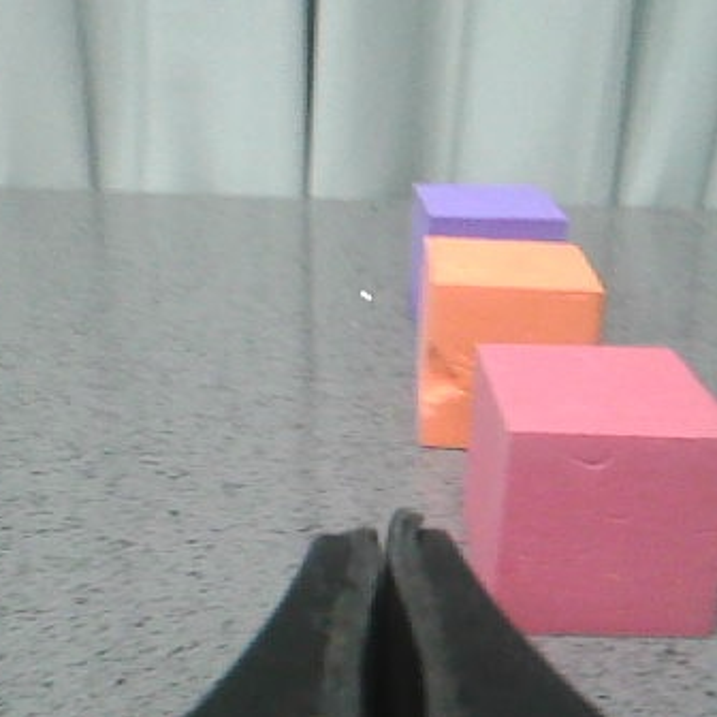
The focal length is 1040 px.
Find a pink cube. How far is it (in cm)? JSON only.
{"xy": [602, 457], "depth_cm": 25.9}
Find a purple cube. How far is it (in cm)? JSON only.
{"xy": [466, 212], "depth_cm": 45.6}
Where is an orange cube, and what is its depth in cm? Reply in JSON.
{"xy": [502, 293], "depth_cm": 35.4}
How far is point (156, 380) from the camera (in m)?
0.422
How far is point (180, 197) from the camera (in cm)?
70.7
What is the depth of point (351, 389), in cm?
42.4
